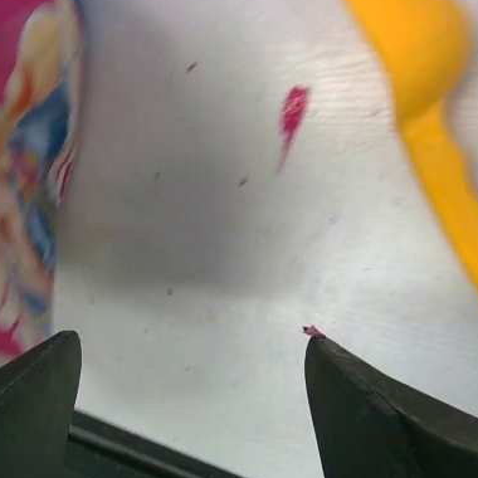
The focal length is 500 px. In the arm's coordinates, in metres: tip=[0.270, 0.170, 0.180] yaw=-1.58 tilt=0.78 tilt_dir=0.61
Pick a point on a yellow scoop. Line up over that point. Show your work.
Yellow scoop: at (415, 28)
Spot straight below the gripper: (344, 246)
Offset right in the image ≈ 0.036 m
Offset up in the image ≈ 0.109 m
Image right, in the arm's axes = (cos(yaw), sin(yaw)) = (cos(-1.58), sin(-1.58)) = (-0.009, -1.000)
Image up, in the arm's axes = (-sin(yaw), cos(yaw)) = (1.000, -0.009)
Move = offset right * image right + offset up * image up = 0.036 * (-0.009, -1.000) + 0.109 * (1.000, -0.009) = (0.109, -0.037) m
Target = tip + move = (0.270, 0.170) + (0.109, -0.037) = (0.379, 0.133) m
Distance to move = sqrt(0.109^2 + (-0.037)^2) = 0.115 m
Lined up already (within 0.02 m)? 0.115 >= 0.02, so no
